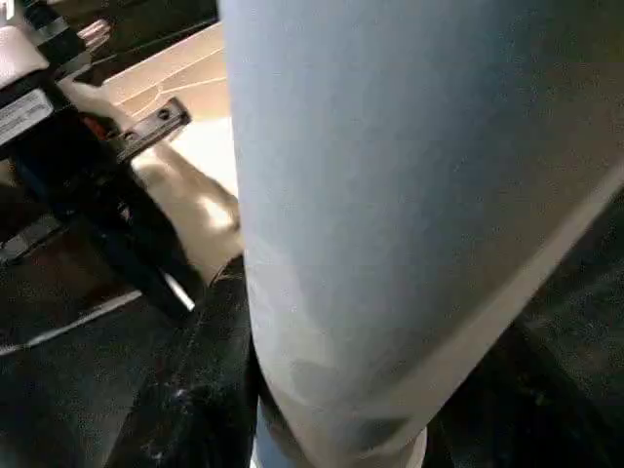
[request] Would you say the spot at (x=203, y=279) lies more than 40 centimeters from where the camera is? Return a boolean.
[reply] false
[request] What is the depth value of the spot at (x=463, y=427)?
[reply] I'd estimate 7.5 centimeters.
[request] does the spot at (x=94, y=308) exceed 10 centimeters in distance from the camera
Return a boolean.
[reply] true
[request] How far do you reckon the spot at (x=15, y=288) is from the spot at (x=463, y=427)?
[reply] Roughly 24.9 centimeters in a straight line.
[request] Give the depth of the spot at (x=15, y=288) relative to the camera.
[reply] Maybe 22.0 centimeters.
[request] What is the distance between the camera and the spot at (x=48, y=274)?
[reply] It's 22.3 centimeters away.
[request] Please estimate how far the spot at (x=58, y=278) lies from the spot at (x=203, y=279).
[reply] I'd say 9.0 centimeters.
[request] I'd like the distance from the camera to the spot at (x=487, y=407).
[reply] Around 7.0 centimeters.
